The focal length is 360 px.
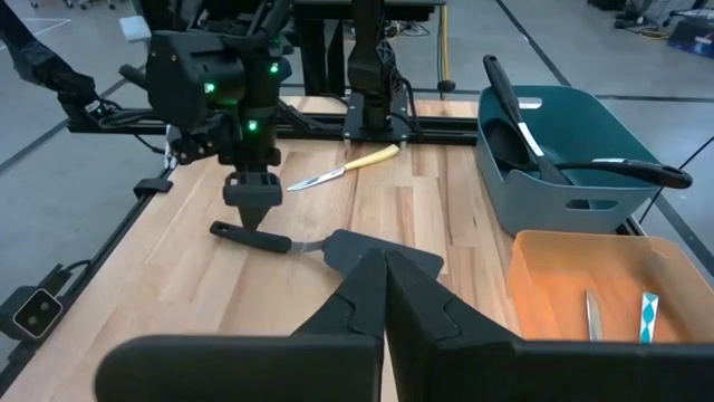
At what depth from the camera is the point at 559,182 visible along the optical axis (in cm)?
49.1

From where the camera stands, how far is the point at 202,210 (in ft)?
1.865

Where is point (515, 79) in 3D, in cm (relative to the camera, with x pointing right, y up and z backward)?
(132.0, 100.4, -292.4)

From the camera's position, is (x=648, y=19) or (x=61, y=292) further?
(x=648, y=19)

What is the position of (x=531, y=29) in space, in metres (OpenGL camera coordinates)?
(1.910, 1.865, -3.850)

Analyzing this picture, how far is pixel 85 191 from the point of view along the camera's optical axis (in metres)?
1.901

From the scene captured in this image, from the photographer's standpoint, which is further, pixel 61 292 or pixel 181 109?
pixel 61 292

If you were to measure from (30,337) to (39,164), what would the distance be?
2282 millimetres

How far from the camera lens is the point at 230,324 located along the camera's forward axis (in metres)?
0.423

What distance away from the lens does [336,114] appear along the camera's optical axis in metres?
0.751

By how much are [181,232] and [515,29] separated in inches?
171.18

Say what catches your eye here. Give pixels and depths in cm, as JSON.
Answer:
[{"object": "yellow-handled knife", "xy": [340, 168], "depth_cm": 63.9}]

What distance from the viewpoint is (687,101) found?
2.603m

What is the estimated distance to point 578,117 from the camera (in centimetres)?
60.2

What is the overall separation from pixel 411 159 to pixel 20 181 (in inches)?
92.31

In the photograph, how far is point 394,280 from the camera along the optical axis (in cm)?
8.4

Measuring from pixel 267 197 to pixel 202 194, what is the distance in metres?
0.289

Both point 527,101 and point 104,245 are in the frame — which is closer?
point 104,245
